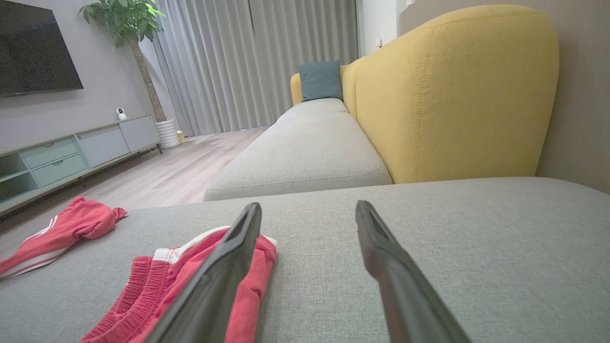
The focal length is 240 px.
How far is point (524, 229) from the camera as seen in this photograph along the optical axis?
0.911 feet

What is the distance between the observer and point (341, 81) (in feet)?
8.66

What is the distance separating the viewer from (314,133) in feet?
3.28

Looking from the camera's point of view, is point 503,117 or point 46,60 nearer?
point 503,117

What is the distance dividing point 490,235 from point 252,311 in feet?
0.93

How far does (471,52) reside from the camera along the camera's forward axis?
44.1cm

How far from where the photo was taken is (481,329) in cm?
18.3

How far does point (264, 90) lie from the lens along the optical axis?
3.64 metres

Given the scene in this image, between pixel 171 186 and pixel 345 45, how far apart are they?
298.4cm

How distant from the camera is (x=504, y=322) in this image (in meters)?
0.18

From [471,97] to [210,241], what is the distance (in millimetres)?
547

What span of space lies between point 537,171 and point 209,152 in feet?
8.89

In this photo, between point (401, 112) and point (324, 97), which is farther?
point (324, 97)

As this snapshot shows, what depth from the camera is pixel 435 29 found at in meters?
0.47

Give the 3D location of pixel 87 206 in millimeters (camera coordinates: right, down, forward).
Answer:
(-450, 32, 473)

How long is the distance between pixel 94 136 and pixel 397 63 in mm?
2711

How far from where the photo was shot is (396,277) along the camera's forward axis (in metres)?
0.07

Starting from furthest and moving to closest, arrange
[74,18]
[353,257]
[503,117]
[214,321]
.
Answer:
[74,18] > [503,117] > [353,257] > [214,321]

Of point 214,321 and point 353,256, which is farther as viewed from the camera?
point 353,256

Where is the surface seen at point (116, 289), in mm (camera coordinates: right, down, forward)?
(-235, 124, 285)

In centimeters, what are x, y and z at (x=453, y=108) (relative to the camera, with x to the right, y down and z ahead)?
(30.9, -17.1, 48.3)

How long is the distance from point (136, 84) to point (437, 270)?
4049 millimetres

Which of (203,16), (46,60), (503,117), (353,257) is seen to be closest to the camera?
(353,257)
